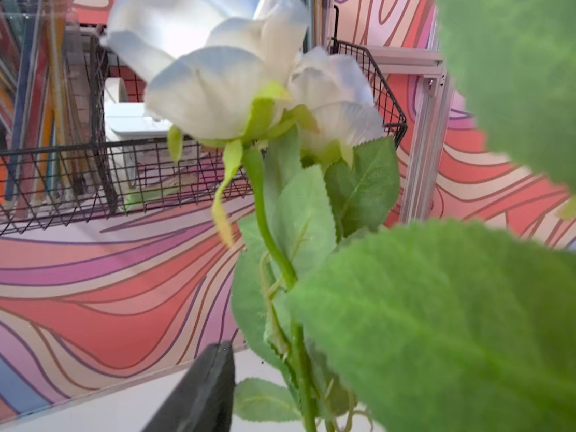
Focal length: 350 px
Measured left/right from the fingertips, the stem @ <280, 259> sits 0.023 metres left.
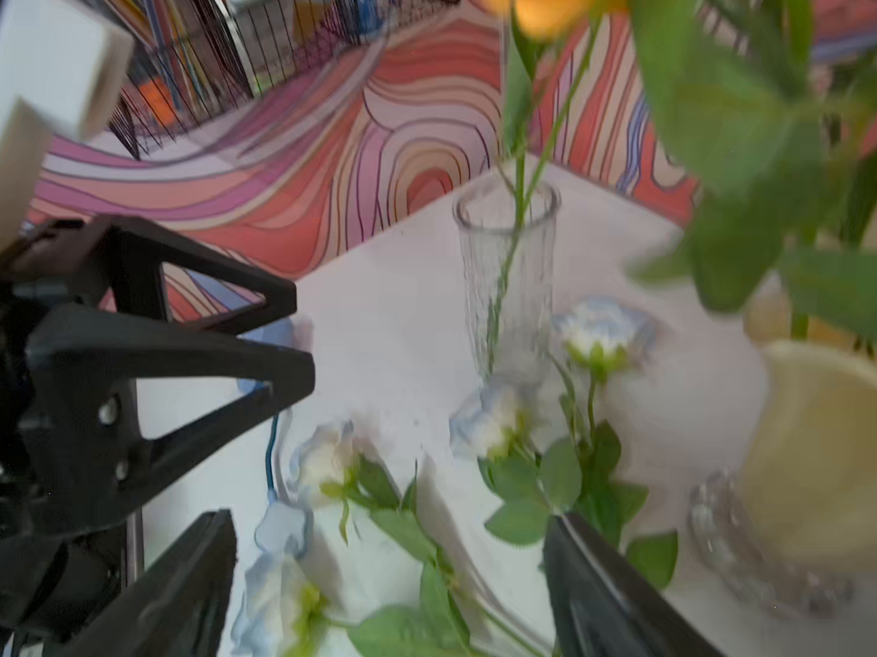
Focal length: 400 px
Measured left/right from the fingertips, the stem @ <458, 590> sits 0.048 metres right.
